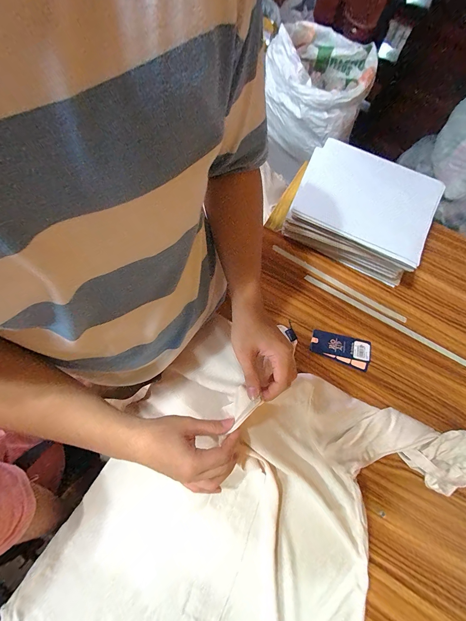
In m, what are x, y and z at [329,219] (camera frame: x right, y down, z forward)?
(0.190, -0.179, 0.526)

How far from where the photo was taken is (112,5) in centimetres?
13.9

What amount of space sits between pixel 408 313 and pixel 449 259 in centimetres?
17.5

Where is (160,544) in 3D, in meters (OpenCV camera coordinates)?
(-0.115, 0.375, 0.427)

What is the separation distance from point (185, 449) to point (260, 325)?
0.184 metres

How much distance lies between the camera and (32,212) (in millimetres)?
173

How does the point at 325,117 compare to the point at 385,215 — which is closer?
the point at 385,215

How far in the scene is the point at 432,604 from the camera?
41.5cm

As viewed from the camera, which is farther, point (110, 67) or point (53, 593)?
point (53, 593)

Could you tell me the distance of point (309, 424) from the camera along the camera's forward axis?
470mm

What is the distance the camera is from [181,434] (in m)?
0.346

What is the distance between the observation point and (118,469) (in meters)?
0.455

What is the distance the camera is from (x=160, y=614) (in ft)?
1.306

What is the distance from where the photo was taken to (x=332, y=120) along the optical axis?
1.024 m

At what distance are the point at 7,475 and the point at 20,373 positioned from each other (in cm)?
14.8

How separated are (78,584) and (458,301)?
0.845m

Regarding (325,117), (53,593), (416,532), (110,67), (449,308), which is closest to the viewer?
(110,67)

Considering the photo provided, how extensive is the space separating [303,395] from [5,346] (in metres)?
0.434

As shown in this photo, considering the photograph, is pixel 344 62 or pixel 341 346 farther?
pixel 344 62

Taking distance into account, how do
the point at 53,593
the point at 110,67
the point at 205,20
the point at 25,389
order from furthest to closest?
1. the point at 53,593
2. the point at 25,389
3. the point at 205,20
4. the point at 110,67

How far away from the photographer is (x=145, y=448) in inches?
13.32

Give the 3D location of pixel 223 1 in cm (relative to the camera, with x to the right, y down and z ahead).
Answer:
(-0.6, -20.0, 17.3)

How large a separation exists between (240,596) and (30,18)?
2.138 feet
